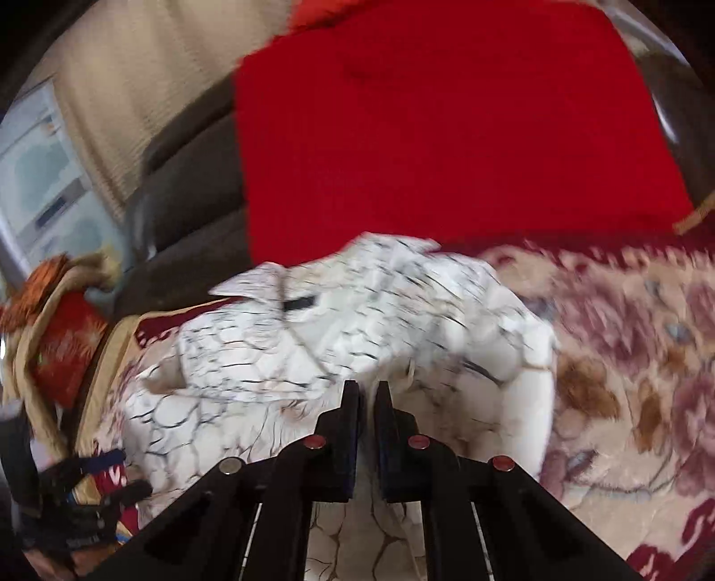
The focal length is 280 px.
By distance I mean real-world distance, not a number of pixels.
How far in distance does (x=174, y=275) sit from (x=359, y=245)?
0.52 m

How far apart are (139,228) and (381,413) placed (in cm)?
99.1

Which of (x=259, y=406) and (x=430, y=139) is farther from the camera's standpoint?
(x=430, y=139)

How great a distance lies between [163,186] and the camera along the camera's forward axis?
1.765 feet

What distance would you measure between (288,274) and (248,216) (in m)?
0.15

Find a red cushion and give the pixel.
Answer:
(67, 339)

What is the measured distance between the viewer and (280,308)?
325mm

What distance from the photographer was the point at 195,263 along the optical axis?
0.52 m

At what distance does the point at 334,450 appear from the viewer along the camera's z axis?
7.8 cm

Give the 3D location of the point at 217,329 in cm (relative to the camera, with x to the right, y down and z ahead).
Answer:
(-17.3, 1.8, 30.1)

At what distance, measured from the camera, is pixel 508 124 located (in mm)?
290

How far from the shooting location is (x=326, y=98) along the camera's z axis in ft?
1.17

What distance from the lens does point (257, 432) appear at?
0.21m

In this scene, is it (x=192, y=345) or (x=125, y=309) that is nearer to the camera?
(x=192, y=345)

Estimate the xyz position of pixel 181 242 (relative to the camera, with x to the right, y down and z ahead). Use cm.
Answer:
(-43.6, -17.5, 55.0)

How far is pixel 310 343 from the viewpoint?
0.28 meters

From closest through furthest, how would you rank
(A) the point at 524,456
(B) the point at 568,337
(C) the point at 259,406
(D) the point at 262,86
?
(A) the point at 524,456, (B) the point at 568,337, (C) the point at 259,406, (D) the point at 262,86

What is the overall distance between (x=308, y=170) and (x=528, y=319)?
15.39 inches
